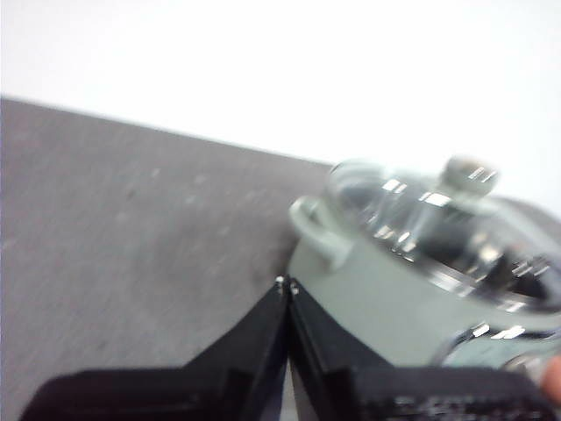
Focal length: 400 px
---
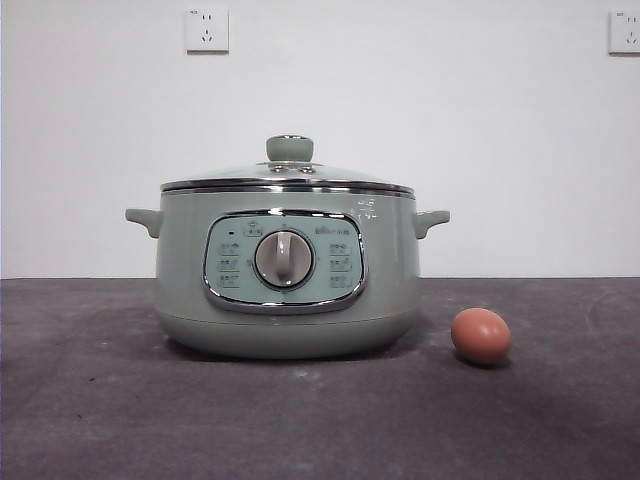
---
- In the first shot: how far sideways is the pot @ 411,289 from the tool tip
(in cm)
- Approximately 9.0 centimeters right.
